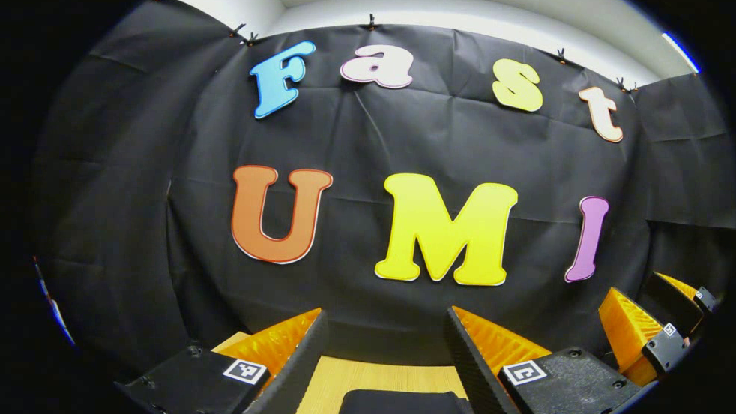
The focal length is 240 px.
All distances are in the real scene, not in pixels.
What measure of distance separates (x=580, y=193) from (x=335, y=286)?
82.4 centimetres

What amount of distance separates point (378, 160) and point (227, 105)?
1.910ft

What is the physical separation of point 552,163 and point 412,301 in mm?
622

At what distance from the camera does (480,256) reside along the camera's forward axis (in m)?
0.558

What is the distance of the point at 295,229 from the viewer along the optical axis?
2.032 feet

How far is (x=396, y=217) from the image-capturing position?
58.3 cm

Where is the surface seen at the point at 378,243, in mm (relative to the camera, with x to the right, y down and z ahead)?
(25, 104, 598)

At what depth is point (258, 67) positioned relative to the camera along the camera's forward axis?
652mm

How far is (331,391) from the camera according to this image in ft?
1.437

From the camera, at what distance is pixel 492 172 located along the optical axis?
1.882ft

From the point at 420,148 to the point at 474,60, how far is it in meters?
0.429

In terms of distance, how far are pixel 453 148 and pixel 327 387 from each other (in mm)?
801

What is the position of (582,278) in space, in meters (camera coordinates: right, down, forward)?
(0.691, 0.262, 0.512)

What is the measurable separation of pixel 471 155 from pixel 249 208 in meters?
0.635

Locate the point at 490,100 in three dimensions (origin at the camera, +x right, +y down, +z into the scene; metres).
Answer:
(0.355, -0.370, 0.584)

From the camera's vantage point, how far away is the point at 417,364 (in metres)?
0.572

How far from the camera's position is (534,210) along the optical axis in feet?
1.833

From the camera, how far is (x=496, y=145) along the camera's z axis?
22.68 inches
